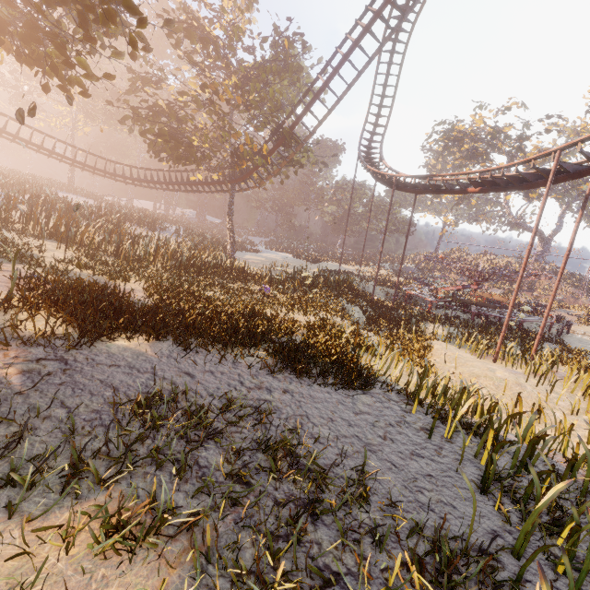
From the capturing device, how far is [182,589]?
2.36 m

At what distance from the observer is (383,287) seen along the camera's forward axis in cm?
2870

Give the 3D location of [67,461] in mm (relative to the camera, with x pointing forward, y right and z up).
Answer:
(3160, -2434, -1783)

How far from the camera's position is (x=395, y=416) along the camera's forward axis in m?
6.15

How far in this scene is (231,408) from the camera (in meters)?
4.90

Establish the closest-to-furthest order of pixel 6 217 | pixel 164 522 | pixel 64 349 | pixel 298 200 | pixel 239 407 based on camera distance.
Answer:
pixel 164 522, pixel 239 407, pixel 64 349, pixel 6 217, pixel 298 200

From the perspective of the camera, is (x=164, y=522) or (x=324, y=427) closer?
(x=164, y=522)

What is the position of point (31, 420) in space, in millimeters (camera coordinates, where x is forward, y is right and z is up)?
(3535, -3154, -1508)

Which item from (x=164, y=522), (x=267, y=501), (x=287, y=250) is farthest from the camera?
(x=287, y=250)

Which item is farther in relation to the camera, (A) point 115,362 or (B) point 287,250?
(B) point 287,250

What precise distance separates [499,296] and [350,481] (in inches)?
1317

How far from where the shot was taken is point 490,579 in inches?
121

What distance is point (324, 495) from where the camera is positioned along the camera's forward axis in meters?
3.66

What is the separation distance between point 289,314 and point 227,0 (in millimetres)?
26371

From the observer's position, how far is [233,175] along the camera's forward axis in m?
27.0

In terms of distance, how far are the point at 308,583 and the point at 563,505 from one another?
464 cm

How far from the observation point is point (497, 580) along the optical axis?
124 inches

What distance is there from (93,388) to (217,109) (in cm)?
2314

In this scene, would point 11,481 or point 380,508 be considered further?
point 380,508

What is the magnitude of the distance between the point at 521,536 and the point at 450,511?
75cm

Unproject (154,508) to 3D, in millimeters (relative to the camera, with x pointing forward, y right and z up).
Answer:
(2924, -1393, -2115)

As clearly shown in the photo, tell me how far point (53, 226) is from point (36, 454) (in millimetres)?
15206

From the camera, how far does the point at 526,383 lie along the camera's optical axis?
441 inches
